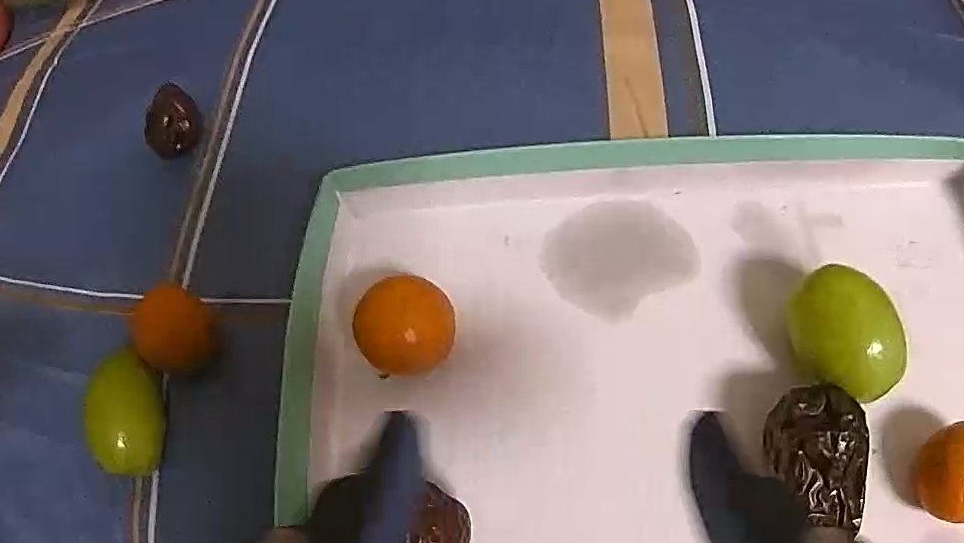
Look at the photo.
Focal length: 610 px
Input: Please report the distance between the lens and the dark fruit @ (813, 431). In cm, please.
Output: 16.6 centimeters
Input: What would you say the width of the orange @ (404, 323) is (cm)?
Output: 3.4 centimeters
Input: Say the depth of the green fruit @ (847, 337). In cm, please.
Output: 17.7 centimeters
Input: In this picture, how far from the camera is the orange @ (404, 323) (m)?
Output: 0.193 meters
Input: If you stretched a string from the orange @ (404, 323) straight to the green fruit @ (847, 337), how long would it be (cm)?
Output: 14.2 centimeters
